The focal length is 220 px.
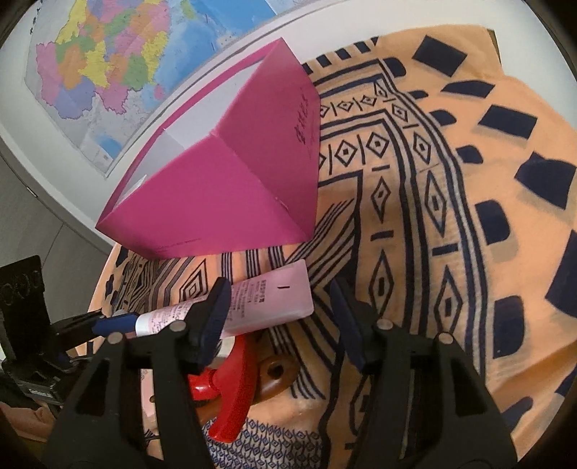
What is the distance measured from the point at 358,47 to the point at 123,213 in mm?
341

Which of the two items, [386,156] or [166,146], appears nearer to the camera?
[386,156]

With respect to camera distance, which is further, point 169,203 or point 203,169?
point 169,203

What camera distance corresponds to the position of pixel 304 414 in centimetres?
9.1

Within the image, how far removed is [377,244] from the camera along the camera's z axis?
0.130 meters

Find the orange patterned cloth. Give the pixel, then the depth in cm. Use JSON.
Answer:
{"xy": [451, 202], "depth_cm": 11.2}

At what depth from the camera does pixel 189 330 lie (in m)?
0.071

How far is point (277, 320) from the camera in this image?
114 millimetres

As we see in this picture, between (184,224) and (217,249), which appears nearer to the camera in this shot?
(184,224)

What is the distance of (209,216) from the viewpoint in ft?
0.507

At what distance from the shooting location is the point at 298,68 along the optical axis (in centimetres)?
22.3

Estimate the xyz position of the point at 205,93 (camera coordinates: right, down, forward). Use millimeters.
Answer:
(-119, -215, 296)

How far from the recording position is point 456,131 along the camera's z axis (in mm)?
136

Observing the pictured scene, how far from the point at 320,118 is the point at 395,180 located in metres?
0.146

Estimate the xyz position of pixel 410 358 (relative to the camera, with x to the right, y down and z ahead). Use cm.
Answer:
(4.7, 4.7, 5.8)

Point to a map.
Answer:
[108,61]

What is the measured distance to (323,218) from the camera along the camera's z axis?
0.558 ft

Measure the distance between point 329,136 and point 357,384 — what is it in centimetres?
23.1

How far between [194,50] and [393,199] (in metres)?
0.376
